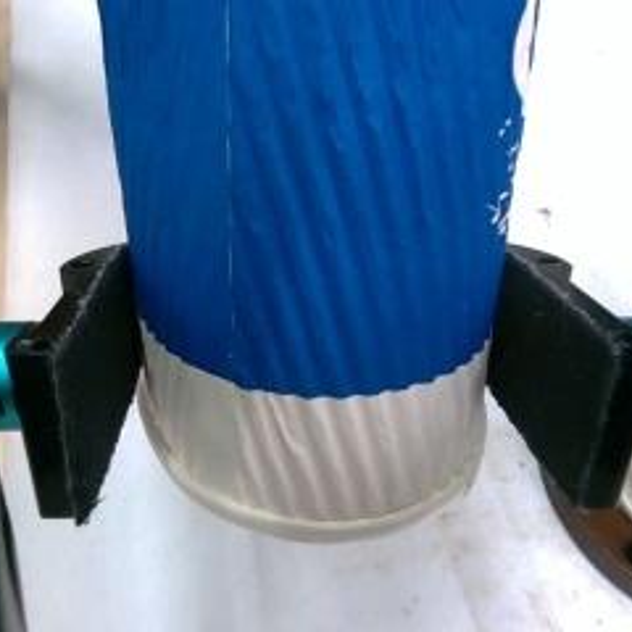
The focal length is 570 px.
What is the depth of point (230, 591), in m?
0.179
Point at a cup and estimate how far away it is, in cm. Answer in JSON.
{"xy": [317, 264], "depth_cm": 7.5}
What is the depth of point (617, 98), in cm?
35.4
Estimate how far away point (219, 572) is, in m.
0.182
